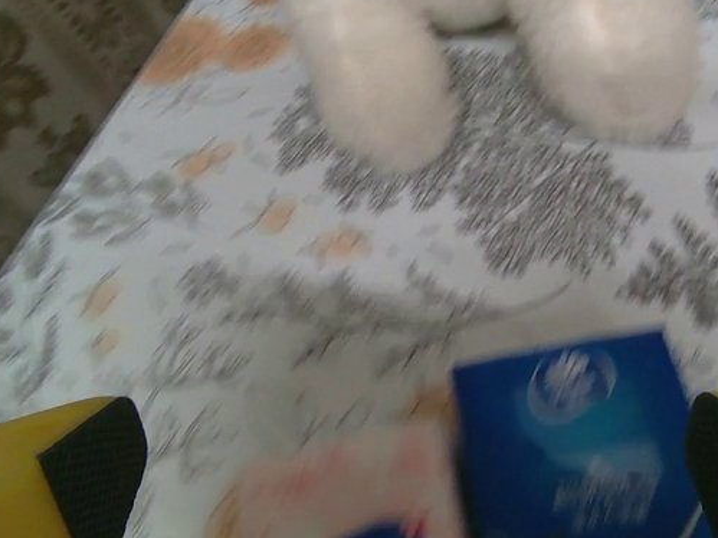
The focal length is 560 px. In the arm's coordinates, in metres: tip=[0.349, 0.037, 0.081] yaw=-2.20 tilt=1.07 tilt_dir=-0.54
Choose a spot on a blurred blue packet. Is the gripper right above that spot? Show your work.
Blurred blue packet: at (570, 453)
Spot straight below the gripper: (441, 467)
Offset right in the image ≈ 0.027 m
Offset up in the image ≈ 0.001 m
Image right, in the arm's axes = (cos(yaw), sin(yaw)) = (cos(-2.20), sin(-2.20)) = (-0.589, -0.808)
Image up, in the arm's axes = (-sin(yaw), cos(yaw)) = (0.808, -0.589)
Move = offset right × image right + offset up × image up = 0.027 × (-0.589, -0.808) + 0.001 × (0.808, -0.589) = (-0.015, -0.022) m
New position = tip + move = (0.349, 0.037) + (-0.015, -0.022) = (0.334, 0.015) m
Distance to move = √((-0.015)² + (-0.022)²) = 0.027 m
Lined up (within 0.02 m)? 0.027 ≥ 0.02, so no
